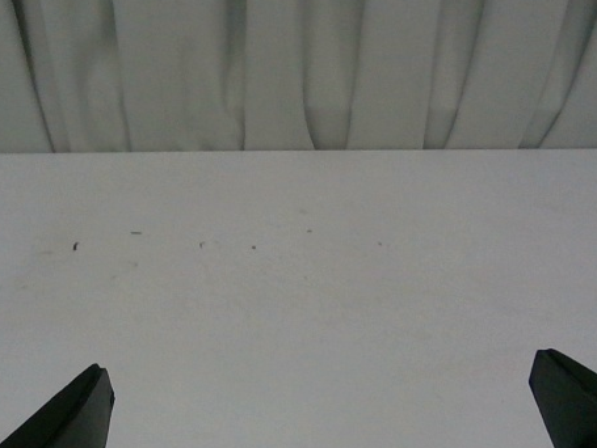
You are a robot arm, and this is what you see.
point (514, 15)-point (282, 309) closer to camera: point (282, 309)
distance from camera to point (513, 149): 73.4 cm
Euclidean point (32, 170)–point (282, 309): 41.3 cm
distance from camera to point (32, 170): 65.3 cm
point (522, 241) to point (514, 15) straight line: 25.0 cm
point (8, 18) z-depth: 54.7 cm
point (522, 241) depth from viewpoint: 55.5 cm
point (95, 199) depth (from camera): 59.9 cm
